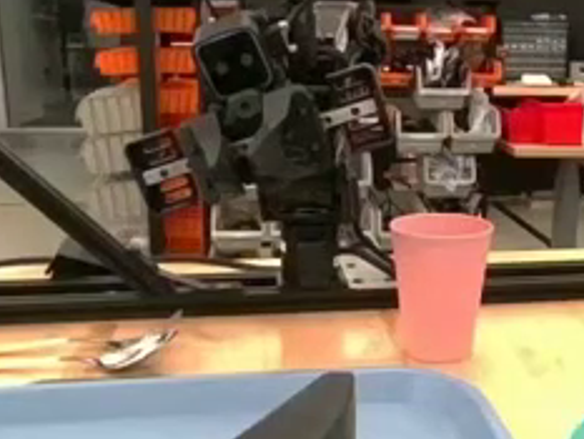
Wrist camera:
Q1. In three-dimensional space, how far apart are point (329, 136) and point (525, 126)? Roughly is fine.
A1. About 6ft, straight-line.

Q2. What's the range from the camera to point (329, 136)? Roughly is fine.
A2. Somewhere near 2ft.

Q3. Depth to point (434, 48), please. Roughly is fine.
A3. Its depth is about 7ft.

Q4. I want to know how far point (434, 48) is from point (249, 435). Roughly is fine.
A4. I'd say 7ft.

